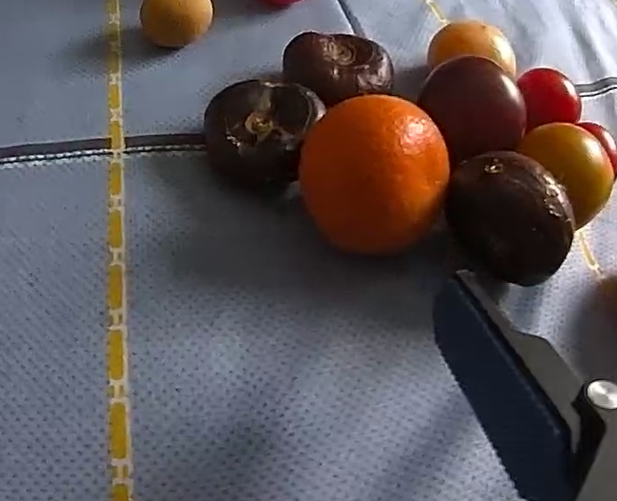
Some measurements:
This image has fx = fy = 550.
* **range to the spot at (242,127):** 167 millimetres
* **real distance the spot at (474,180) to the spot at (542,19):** 179 millimetres
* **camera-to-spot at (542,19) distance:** 268 millimetres
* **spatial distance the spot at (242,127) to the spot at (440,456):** 113 millimetres
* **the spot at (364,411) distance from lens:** 138 millimetres
